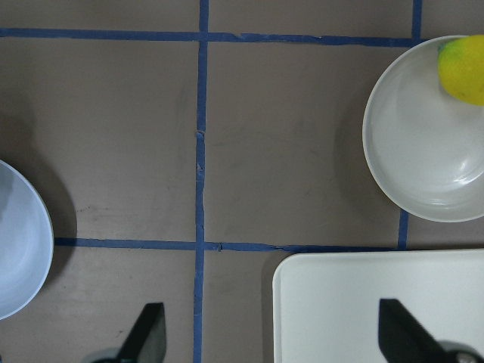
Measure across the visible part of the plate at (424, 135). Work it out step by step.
Physical span ≈ 18.9 cm
Opposite edges: (423, 42), (423, 217)
Span in the image = 217 − 42 = 175 px
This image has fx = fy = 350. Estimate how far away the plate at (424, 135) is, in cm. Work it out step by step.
Depth = focal length × physical span ÷ span in the image = 350 × 18.9 ÷ 175 = 37.8 cm
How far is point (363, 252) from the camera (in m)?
0.415
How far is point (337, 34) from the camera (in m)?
0.391
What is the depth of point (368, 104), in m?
0.376
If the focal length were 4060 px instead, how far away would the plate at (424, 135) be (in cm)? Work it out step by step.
Depth = focal length × physical span ÷ span in the image = 4060 × 18.9 ÷ 175 = 438.5 cm
